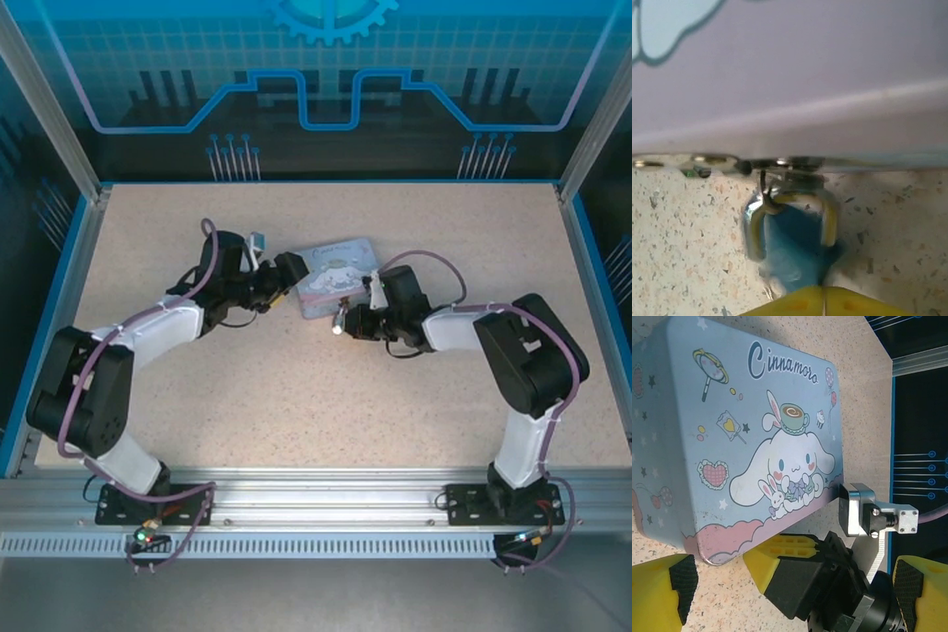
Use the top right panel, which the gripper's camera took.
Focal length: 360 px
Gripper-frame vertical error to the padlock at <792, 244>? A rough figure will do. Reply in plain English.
Move 0.01 meters up.

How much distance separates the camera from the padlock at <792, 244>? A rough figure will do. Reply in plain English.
Depth: 0.10 meters.

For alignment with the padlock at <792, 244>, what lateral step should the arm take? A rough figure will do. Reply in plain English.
It's 0.01 meters left.

